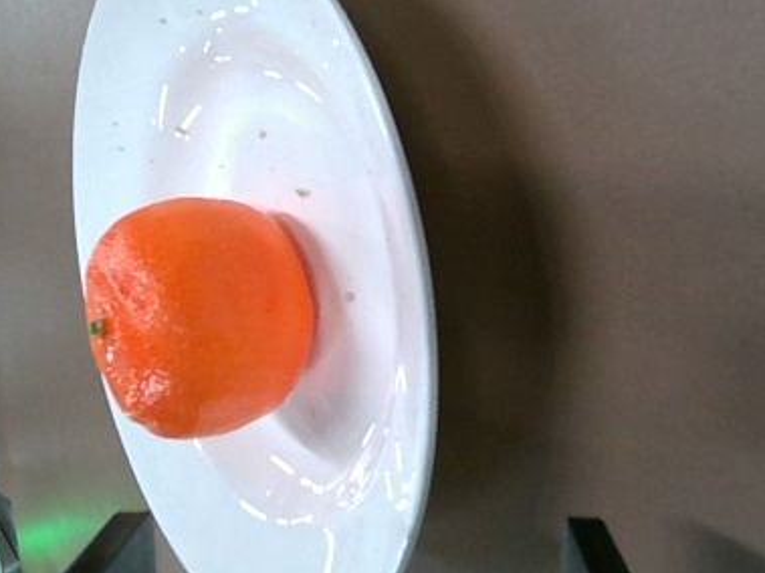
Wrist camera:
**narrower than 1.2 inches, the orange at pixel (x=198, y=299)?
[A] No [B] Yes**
[A] No

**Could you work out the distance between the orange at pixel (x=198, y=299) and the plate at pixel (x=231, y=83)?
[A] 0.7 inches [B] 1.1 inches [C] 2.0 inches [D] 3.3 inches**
[D] 3.3 inches

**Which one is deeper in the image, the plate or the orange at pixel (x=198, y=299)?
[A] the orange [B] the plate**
[B] the plate

